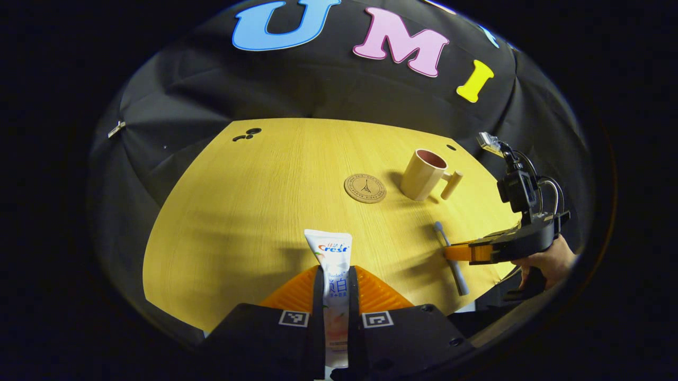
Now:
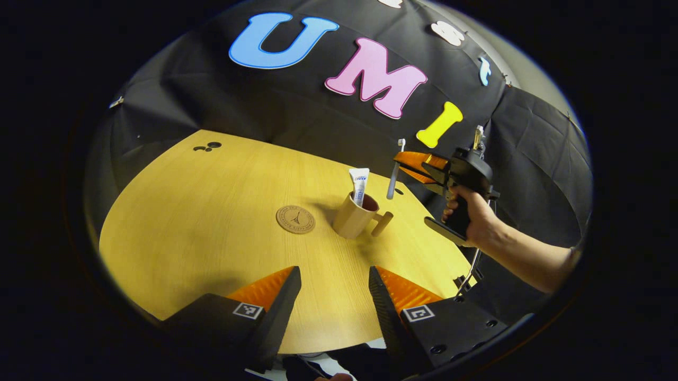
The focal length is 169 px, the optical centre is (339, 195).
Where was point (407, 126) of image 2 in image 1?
[445, 83]
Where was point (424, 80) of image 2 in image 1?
[446, 41]
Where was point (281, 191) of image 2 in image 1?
[342, 162]
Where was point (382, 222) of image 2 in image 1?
[451, 183]
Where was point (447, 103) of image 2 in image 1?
[475, 61]
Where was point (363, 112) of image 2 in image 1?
[400, 74]
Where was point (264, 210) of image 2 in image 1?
[330, 184]
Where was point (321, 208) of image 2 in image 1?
[386, 172]
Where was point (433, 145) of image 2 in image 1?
[474, 99]
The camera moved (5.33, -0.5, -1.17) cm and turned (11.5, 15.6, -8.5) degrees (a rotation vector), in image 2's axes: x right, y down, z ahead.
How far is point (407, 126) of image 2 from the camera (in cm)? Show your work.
In image 1: (445, 83)
Lens distortion: too large to triangulate
Depth ~ 64.9 cm
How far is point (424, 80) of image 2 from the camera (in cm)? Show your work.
In image 1: (446, 41)
Lens distortion: too large to triangulate
Depth ~ 47.4 cm
